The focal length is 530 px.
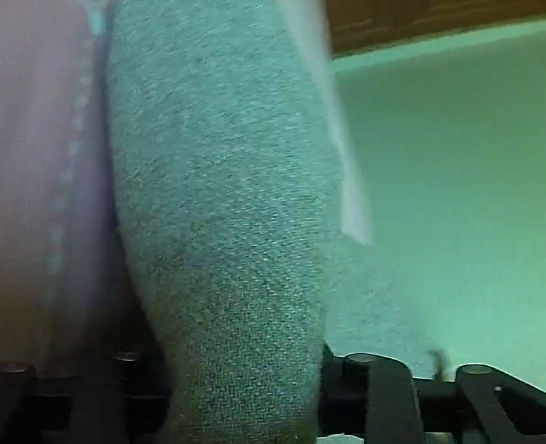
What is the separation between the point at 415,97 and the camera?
3.086 m

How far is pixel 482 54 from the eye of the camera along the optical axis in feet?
10.108

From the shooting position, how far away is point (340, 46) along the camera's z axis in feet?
10.380

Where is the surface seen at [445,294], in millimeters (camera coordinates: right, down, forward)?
(848, 356, 2509)

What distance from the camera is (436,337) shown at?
2430mm

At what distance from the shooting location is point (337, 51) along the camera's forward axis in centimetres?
319.7

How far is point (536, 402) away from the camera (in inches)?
3.25

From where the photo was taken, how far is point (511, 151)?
2.732m

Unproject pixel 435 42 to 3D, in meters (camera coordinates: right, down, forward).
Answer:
(1.042, -1.134, 3.142)

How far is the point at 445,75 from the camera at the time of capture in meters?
3.099

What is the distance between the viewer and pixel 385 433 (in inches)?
3.08
